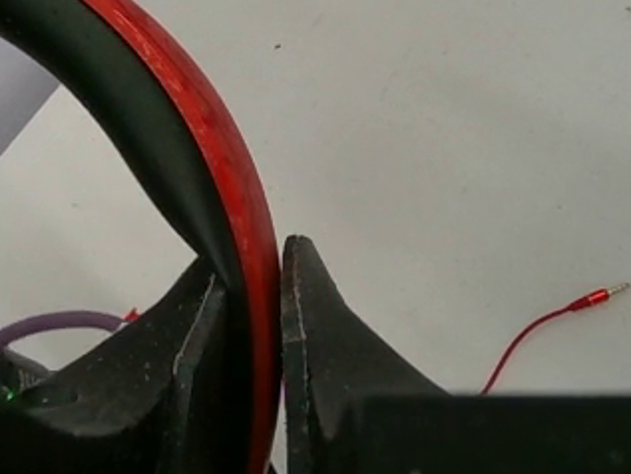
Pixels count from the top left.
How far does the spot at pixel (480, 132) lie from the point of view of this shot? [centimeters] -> 58.5 centimeters
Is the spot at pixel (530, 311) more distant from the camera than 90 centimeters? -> no
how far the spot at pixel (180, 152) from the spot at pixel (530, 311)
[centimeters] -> 43.5 centimeters
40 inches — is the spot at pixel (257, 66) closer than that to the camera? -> yes
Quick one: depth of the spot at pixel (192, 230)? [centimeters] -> 11.7 centimeters
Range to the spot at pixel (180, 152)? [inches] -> 4.5 inches
